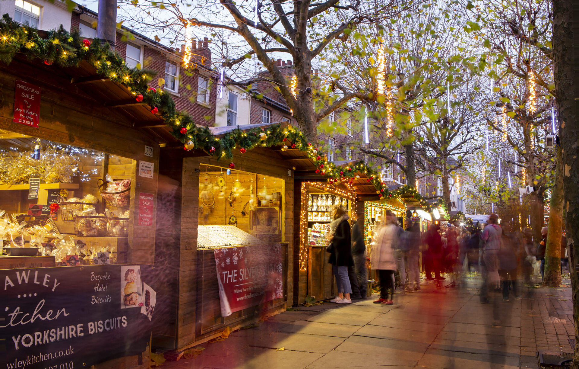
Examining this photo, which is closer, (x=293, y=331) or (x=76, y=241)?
(x=76, y=241)

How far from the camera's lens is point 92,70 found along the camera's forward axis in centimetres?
382

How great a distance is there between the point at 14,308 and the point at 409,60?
1347 centimetres

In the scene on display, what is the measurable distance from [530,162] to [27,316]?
20.6 m

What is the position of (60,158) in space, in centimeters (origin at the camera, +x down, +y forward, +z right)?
(-30, 494, -267)

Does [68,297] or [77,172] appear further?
[77,172]

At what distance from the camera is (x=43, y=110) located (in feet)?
12.7

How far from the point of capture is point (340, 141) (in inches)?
1157

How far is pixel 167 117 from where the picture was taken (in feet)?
14.8

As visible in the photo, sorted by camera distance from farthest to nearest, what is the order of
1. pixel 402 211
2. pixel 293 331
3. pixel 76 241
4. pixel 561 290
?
pixel 402 211, pixel 561 290, pixel 293 331, pixel 76 241

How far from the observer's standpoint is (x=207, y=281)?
5793 millimetres

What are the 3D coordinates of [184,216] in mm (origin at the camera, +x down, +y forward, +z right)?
(404, 5434, -1348)

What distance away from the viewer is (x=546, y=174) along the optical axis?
21188 mm

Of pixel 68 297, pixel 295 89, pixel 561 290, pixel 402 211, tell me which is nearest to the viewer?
pixel 68 297

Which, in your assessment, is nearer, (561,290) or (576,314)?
(576,314)

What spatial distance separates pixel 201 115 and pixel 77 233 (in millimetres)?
14704

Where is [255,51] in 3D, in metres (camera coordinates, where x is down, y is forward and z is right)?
(-3.25, 10.37, -0.83)

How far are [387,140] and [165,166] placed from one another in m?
19.7

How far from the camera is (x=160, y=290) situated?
508 cm

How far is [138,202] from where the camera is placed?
4.95 meters

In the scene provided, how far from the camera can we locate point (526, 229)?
48.2ft

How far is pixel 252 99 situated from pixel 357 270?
15.4m

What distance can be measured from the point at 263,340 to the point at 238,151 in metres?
2.82
